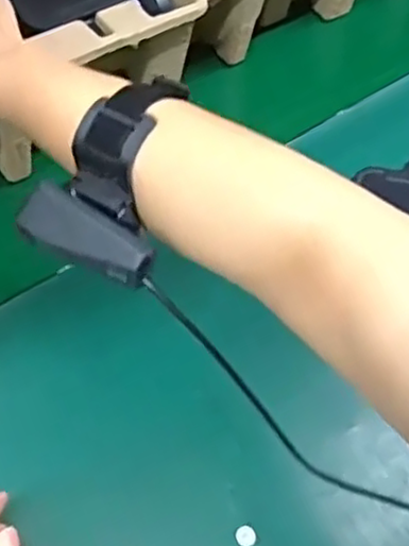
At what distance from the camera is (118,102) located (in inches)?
14.38

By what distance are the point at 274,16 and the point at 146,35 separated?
215 mm

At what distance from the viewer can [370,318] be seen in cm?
29.1

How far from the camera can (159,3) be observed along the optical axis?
1.771 ft

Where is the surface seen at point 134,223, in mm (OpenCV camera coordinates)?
(-36, -25, 378)

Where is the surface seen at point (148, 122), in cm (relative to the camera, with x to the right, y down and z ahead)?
(-2.8, -7.4, 35.9)

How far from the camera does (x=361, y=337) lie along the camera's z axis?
0.29 metres

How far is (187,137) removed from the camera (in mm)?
341

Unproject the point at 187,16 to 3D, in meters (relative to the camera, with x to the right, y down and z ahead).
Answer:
(-0.012, -0.187, 0.524)

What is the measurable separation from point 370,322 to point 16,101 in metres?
0.21

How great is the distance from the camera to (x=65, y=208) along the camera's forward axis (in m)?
0.37

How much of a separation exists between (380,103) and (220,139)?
1.567 ft

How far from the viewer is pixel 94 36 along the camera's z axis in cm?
49.2

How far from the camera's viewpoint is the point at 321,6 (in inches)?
27.44

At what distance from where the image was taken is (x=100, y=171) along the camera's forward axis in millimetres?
367

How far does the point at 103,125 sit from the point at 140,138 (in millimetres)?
21
